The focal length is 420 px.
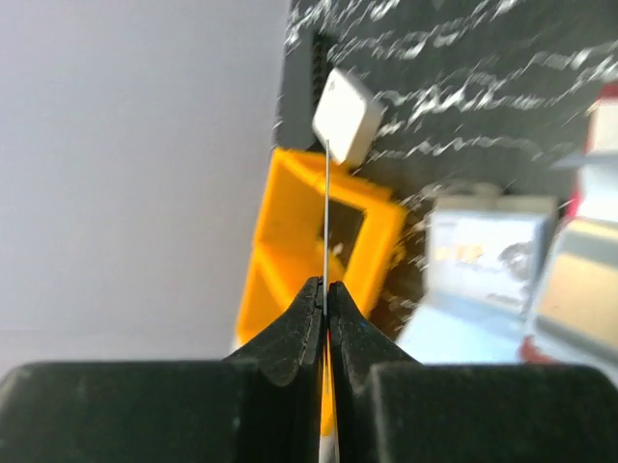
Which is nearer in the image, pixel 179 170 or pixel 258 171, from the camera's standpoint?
pixel 179 170

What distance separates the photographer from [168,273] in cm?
67.8

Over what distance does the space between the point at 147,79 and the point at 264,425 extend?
67.2cm

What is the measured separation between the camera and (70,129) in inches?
23.40

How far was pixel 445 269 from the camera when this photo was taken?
0.298 metres

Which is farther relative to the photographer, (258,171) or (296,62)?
(258,171)

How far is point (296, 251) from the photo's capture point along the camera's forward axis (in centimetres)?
47.7

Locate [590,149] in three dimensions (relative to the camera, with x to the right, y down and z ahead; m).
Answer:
(0.142, -0.041, 0.201)

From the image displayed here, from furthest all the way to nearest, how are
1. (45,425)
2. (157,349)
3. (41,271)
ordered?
(157,349)
(41,271)
(45,425)

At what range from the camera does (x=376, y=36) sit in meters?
0.433

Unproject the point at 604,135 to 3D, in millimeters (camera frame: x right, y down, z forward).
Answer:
(144, -47, 194)

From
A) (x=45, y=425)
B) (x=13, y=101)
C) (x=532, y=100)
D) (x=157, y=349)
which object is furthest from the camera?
(x=157, y=349)

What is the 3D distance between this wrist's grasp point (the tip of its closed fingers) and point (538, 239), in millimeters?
150

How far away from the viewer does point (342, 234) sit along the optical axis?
0.456 m

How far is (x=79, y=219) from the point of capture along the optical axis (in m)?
0.616

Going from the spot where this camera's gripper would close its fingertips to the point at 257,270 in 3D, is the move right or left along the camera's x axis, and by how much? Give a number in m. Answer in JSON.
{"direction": "left", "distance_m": 0.067}

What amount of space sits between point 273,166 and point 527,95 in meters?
0.266

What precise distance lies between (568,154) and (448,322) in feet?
0.430

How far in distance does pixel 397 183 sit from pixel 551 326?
200mm

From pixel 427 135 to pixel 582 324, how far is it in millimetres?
200

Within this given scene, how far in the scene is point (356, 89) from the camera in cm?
43.2

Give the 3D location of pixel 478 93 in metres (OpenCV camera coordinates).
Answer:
(0.124, -0.101, 0.297)

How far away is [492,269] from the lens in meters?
0.259

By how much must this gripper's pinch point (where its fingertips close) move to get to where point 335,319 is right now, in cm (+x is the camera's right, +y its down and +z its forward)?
(0.0, 0.2, -4.8)

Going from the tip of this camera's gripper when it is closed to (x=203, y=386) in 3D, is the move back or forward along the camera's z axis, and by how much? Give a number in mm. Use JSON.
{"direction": "back", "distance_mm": 116}

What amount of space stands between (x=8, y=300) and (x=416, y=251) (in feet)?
1.867
